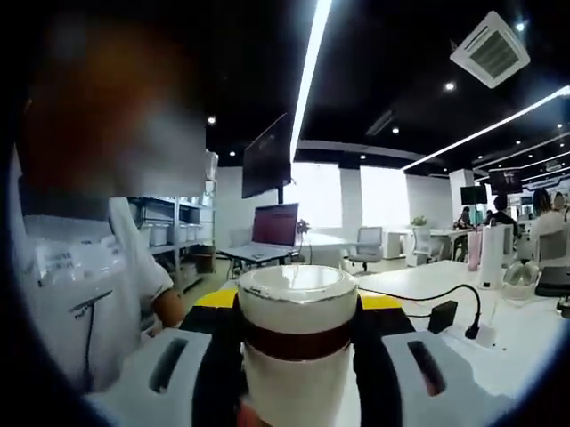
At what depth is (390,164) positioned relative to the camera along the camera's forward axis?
4757 mm

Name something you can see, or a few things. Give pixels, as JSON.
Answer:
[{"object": "table", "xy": [526, 347]}, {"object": "black adapter", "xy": [443, 315]}, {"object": "white cup lid", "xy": [294, 286]}]

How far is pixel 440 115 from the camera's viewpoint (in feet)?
7.620

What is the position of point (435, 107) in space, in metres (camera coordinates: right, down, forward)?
(2.420, -1.728, 2.173)

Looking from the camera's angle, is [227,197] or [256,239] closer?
[256,239]

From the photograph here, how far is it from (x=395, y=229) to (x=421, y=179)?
1.830 meters

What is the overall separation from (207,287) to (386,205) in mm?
4534

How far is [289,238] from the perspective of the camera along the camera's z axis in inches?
35.57

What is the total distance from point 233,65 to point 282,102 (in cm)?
106.1

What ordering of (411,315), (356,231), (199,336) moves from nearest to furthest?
1. (199,336)
2. (411,315)
3. (356,231)

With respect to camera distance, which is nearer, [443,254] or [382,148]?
[443,254]

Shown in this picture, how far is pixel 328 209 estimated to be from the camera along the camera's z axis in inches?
178.81

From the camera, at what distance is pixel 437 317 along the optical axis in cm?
25.2

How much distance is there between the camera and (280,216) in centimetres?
99.4

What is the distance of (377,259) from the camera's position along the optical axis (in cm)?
266.6

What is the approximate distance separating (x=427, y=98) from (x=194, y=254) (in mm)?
4403

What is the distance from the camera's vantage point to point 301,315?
0.070 metres

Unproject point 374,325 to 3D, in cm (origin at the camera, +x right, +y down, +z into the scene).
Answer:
(3.5, 5.2, 6.6)
